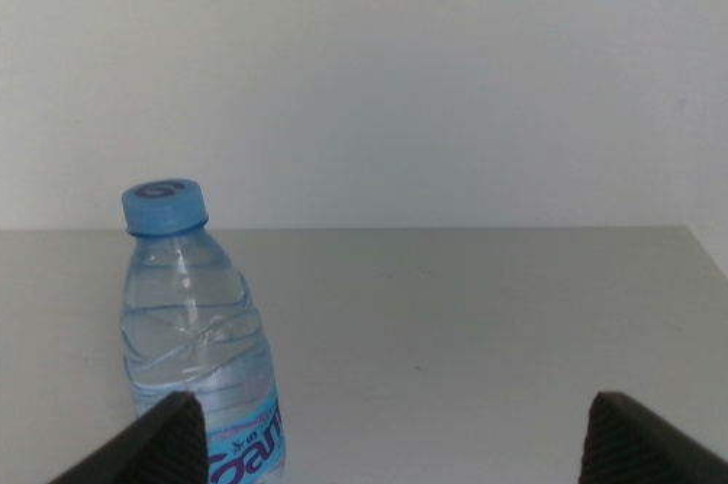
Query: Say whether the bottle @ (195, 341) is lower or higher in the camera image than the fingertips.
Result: higher
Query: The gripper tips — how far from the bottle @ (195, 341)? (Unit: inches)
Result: 6.8
